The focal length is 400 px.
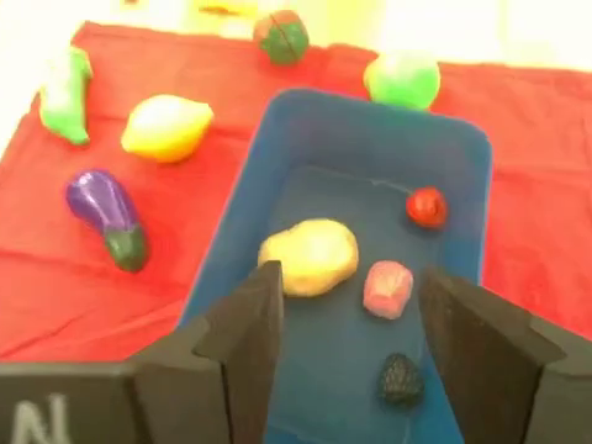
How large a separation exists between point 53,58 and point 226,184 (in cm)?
17.2

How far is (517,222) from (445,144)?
8.1 centimetres

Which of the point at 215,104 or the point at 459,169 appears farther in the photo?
the point at 215,104

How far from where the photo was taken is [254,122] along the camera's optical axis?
307mm

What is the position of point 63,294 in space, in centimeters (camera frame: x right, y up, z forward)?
(-14.4, -4.5, 25.0)

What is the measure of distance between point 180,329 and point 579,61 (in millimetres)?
401

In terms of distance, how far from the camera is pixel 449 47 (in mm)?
342

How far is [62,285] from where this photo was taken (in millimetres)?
252

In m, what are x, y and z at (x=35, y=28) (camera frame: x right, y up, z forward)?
(-0.238, 0.176, 0.368)

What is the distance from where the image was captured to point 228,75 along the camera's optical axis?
1.086ft

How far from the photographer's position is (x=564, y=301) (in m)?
0.24

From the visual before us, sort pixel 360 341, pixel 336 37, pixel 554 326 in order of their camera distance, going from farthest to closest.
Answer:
1. pixel 336 37
2. pixel 360 341
3. pixel 554 326

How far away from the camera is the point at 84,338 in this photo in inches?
9.31

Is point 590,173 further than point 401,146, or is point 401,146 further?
point 590,173

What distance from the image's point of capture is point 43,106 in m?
0.29

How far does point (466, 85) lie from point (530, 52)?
0.244 feet

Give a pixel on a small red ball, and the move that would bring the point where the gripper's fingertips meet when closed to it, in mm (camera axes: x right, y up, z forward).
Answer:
[427,206], offset (69, 28, 141)

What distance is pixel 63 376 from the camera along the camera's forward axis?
3.5 centimetres
